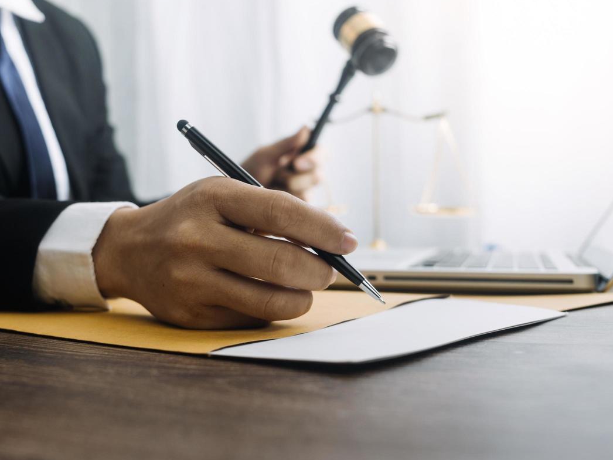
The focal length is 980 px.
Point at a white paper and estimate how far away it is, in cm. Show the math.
Location: (394, 331)
Edges: (210, 355), (564, 313)
Span in the image = √((564 − 210)² + (355 − 313)²) = 356 px
Actual span ≈ 19.3 cm
Depth = focal length × actual span / span in the image = 980 × 19.3 / 356 = 53.1 cm
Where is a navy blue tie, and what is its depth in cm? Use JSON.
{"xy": [21, 114], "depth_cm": 91.3}
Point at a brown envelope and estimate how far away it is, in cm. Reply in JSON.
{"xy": [151, 330], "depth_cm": 55.8}
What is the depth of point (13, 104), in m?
0.91
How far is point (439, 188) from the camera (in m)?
1.23
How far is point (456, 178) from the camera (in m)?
1.22
